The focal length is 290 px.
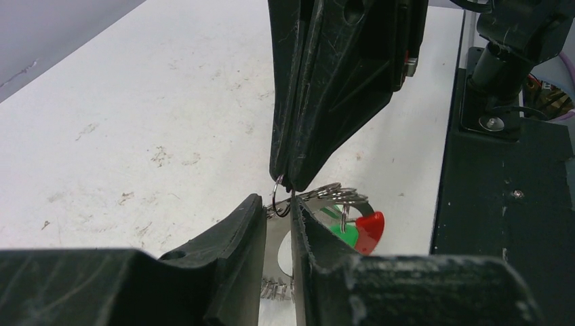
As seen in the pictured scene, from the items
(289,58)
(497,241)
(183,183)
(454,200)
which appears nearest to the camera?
(289,58)

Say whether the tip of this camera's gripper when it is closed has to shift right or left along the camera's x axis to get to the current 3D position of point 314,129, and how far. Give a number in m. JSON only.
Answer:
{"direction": "right", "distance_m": 0.018}

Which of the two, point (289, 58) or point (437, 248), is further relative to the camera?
point (437, 248)

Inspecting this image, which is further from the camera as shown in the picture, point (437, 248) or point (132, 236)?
point (132, 236)

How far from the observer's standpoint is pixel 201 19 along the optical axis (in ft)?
2.06

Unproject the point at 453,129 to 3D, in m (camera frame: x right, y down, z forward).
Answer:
(0.223, -0.050, 0.388)

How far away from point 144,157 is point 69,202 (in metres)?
0.10

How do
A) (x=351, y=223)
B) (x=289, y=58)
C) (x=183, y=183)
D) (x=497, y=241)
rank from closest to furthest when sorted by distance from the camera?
1. (x=289, y=58)
2. (x=351, y=223)
3. (x=497, y=241)
4. (x=183, y=183)

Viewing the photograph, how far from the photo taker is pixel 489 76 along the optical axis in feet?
1.27

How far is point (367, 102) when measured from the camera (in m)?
0.16

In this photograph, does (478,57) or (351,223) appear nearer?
(351,223)

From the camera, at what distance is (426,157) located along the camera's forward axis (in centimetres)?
36.6

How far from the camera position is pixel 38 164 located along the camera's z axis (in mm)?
408

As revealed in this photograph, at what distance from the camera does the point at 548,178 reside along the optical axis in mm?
332

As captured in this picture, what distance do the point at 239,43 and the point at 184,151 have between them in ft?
0.88

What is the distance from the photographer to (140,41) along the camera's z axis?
59.1 centimetres

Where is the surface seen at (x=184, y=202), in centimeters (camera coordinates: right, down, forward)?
(-12.2, 4.3, 35.3)

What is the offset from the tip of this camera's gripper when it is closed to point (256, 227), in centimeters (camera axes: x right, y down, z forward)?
(-0.7, 0.8, -3.0)

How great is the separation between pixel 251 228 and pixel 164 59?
21.26 inches

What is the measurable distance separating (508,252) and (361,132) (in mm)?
209

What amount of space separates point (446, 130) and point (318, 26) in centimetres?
33.7

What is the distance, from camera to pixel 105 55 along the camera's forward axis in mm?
569

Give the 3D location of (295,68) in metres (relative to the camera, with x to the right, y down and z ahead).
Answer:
(0.004, -0.043, 0.128)

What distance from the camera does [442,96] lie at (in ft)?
1.41

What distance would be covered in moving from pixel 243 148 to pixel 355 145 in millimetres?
149

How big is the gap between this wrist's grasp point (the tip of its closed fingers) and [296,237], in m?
0.06

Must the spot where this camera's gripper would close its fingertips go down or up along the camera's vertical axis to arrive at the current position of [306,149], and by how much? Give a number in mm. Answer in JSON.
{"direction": "up", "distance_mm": 25}
